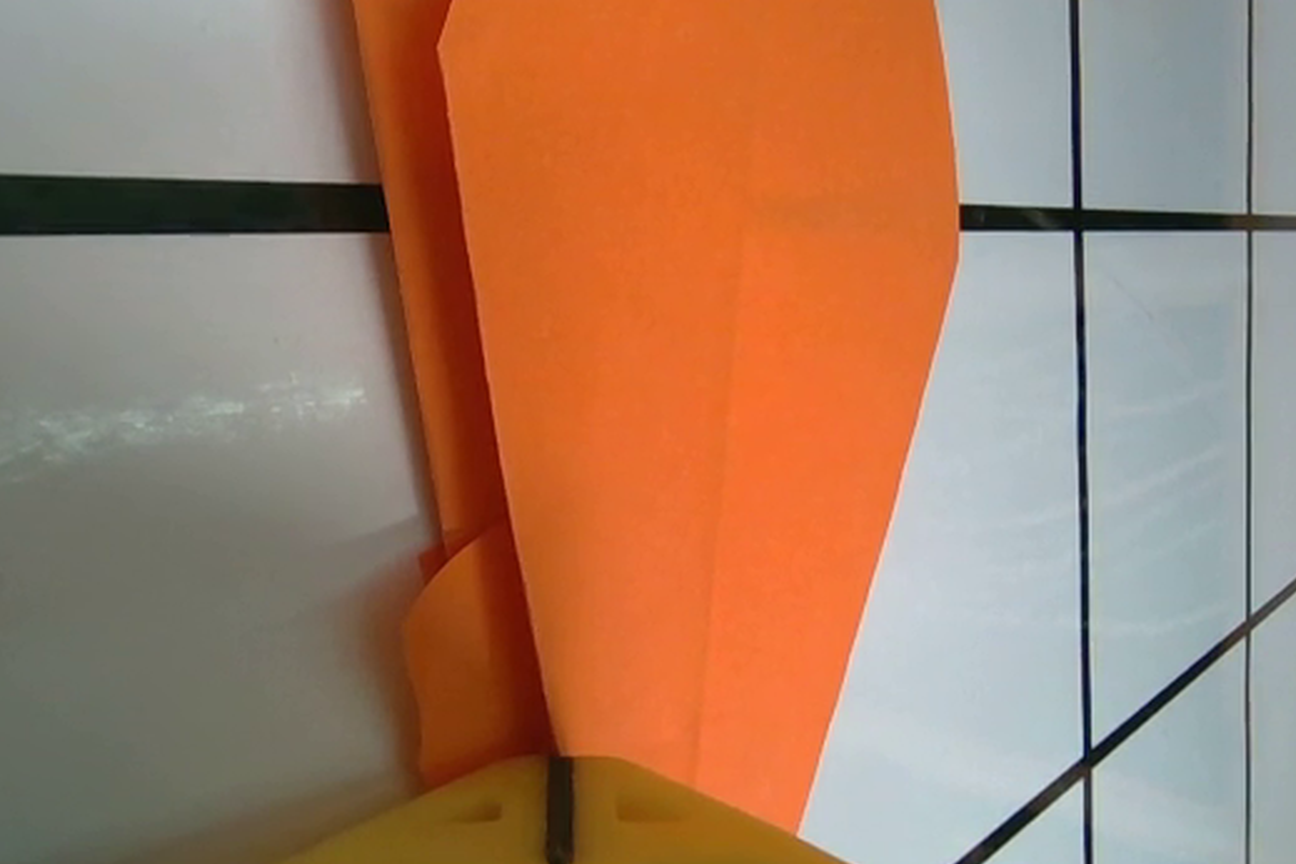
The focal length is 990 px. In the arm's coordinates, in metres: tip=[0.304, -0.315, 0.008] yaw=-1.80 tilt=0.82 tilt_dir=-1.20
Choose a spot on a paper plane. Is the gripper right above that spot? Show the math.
Paper plane: at (700, 293)
Where the gripper would land: (532, 795)
Gap right in the image ~ 0.018 m
Gap up in the image ~ 0.049 m
Image right, in the arm's axes = (cos(yaw), sin(yaw)) = (cos(-1.80), sin(-1.80)) = (-0.227, -0.974)
Image up, in the arm's axes = (-sin(yaw), cos(yaw)) = (0.974, -0.227)
Move = gap right * image right + gap up * image up = 0.018 * (-0.227, -0.974) + 0.049 * (0.974, -0.227) = (0.044, -0.029) m
Goal = tip + move = (0.304, -0.315) + (0.044, -0.029) = (0.348, -0.344) m
Length of the move = sqrt(0.044**2 + (-0.029)**2) = 0.053 m
Lined up (within 0.02 m)? 0.053 >= 0.02, so no
